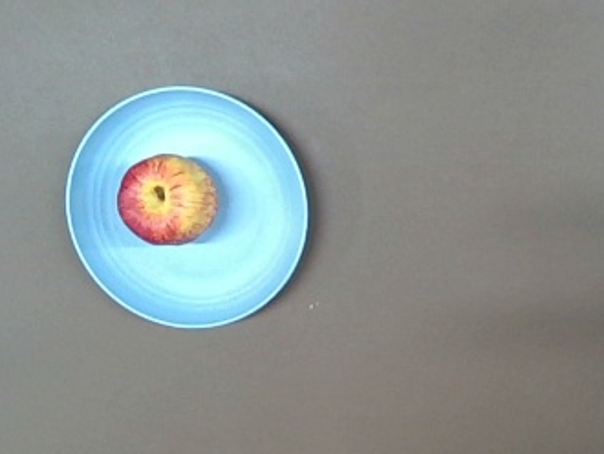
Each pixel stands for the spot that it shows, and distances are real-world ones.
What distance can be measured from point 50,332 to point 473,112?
0.418m

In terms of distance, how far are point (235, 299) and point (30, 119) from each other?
8.91 inches

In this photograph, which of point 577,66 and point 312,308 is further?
point 312,308

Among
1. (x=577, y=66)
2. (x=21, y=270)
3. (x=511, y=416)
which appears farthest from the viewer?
(x=21, y=270)

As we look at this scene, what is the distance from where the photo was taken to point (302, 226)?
0.591 meters

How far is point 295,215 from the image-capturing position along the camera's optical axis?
59.9cm

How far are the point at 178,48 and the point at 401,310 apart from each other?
0.286m

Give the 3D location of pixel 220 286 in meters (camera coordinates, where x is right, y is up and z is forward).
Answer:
(-0.068, -0.052, 0.623)

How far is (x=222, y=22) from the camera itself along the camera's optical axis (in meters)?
0.605

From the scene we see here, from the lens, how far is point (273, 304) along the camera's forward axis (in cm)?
63.1

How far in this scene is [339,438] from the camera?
0.640 metres

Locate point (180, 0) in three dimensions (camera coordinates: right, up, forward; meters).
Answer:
(-0.095, 0.181, 0.607)

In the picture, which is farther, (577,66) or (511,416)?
(511,416)

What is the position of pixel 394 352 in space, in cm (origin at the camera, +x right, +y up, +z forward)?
(8.2, -11.2, 62.2)

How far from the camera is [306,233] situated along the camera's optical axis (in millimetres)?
619

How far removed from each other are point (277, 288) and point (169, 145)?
14.9cm

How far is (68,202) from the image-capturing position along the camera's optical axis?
0.615 metres

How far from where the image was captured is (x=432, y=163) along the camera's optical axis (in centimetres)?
59.6

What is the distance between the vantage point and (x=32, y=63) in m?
0.631

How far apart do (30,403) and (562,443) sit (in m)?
0.489

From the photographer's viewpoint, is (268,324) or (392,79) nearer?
(392,79)

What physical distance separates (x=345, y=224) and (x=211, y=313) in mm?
137

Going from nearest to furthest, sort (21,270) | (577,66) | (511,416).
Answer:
(577,66) < (511,416) < (21,270)
